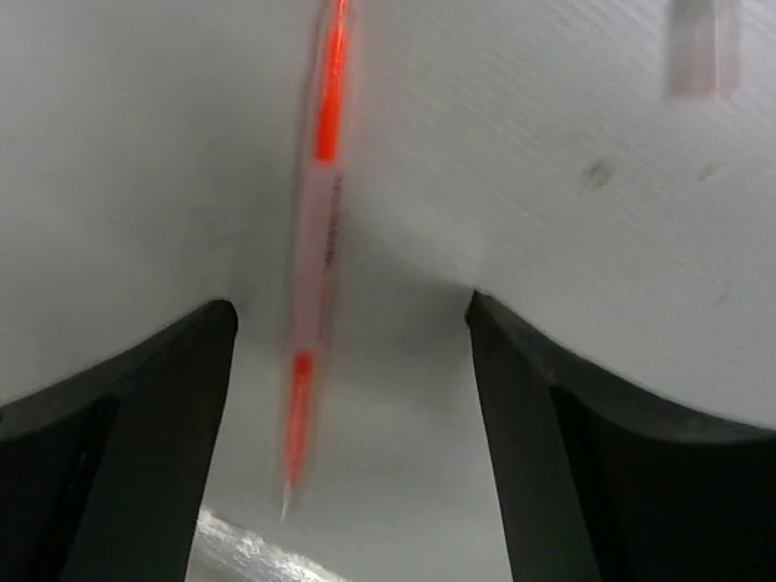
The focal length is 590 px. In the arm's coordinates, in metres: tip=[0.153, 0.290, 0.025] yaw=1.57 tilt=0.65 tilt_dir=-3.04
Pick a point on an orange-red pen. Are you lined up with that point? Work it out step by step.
Orange-red pen: at (321, 214)
Spot straight below the gripper: (354, 300)
Gap right in the image: about -0.008 m
Gap up in the image: about 0.023 m
Image right, in the arm's axes = (cos(yaw), sin(yaw)) = (cos(1.57), sin(1.57)) = (0.001, 1.000)
Image up, in the arm's axes = (-sin(yaw), cos(yaw)) = (-1.000, 0.001)
Move = gap right * image right + gap up * image up = -0.008 * (0.001, 1.000) + 0.023 * (-1.000, 0.001) = (-0.023, -0.008) m
New position = tip + move = (0.153, 0.290) + (-0.023, -0.008) = (0.130, 0.282) m
Length of the move = sqrt((-0.023)^2 + (-0.008)^2) = 0.024 m
Lined up (within 0.02 m)? 0.024 >= 0.02, so no
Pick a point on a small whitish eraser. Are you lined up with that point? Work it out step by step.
Small whitish eraser: at (698, 15)
Spot straight below the gripper: (354, 300)
Gap right in the image: about 0.080 m
Gap up in the image: about 0.070 m
Image right, in the arm's axes = (cos(yaw), sin(yaw)) = (cos(1.57), sin(1.57)) = (0.001, 1.000)
Image up, in the arm's axes = (-sin(yaw), cos(yaw)) = (-1.000, 0.001)
Move = gap right * image right + gap up * image up = 0.080 * (0.001, 1.000) + 0.070 * (-1.000, 0.001) = (-0.070, 0.080) m
New position = tip + move = (0.153, 0.290) + (-0.070, 0.080) = (0.083, 0.370) m
Length of the move = sqrt((-0.070)^2 + 0.080^2) = 0.106 m
Lined up (within 0.02 m)? 0.106 >= 0.02, so no
